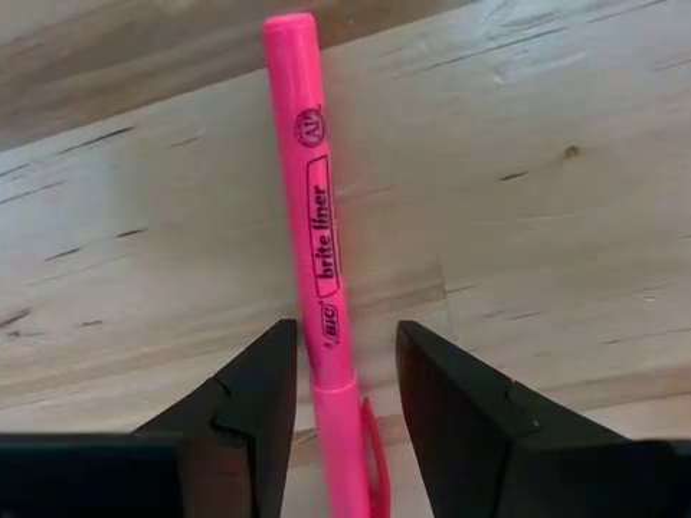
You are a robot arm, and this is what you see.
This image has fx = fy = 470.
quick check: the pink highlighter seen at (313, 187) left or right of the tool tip Left
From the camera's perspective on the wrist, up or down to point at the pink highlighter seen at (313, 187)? Up
